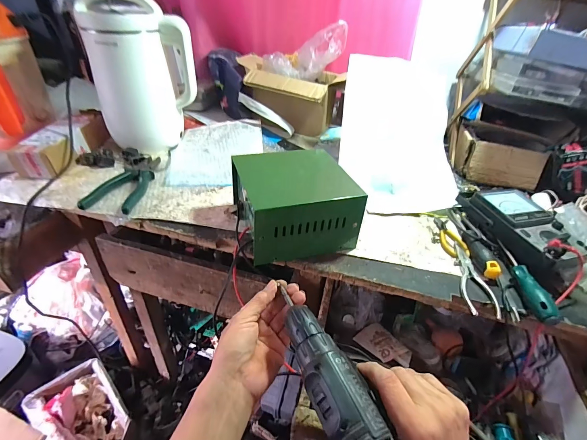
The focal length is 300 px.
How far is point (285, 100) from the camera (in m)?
0.749
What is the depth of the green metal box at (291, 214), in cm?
50.2
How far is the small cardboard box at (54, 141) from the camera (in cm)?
65.8
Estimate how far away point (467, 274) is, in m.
0.490
